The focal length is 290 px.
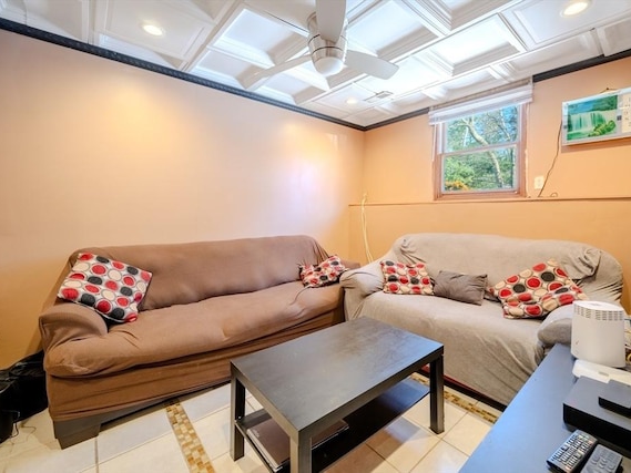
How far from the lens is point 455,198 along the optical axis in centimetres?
330

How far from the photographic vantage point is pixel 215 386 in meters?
2.10

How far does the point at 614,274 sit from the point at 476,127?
6.33ft

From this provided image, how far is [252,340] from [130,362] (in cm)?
74

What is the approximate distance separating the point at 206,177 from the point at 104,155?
2.64 ft

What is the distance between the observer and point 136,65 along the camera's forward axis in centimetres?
257

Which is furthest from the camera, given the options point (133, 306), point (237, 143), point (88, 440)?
point (237, 143)

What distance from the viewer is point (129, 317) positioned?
6.75 feet

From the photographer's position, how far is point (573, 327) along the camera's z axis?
1.30 metres

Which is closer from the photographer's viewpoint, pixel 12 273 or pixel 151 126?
pixel 12 273

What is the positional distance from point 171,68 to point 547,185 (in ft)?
11.7

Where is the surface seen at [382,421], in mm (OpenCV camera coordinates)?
(321, 879, 1379)

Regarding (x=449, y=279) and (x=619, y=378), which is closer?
(x=619, y=378)

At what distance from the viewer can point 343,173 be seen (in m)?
4.07

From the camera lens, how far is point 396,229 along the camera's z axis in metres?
3.61

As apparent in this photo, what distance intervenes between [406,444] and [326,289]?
55.9 inches

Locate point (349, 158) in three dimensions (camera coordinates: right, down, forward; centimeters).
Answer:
(50, -110, 414)

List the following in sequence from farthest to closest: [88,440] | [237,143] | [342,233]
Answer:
1. [342,233]
2. [237,143]
3. [88,440]

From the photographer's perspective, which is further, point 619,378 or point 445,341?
point 445,341

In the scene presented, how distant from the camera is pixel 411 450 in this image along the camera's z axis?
148 cm

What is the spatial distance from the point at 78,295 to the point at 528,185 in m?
3.70

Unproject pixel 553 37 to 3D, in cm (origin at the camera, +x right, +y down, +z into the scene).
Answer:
(174, -145, 204)

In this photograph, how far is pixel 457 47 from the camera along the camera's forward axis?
7.40 ft
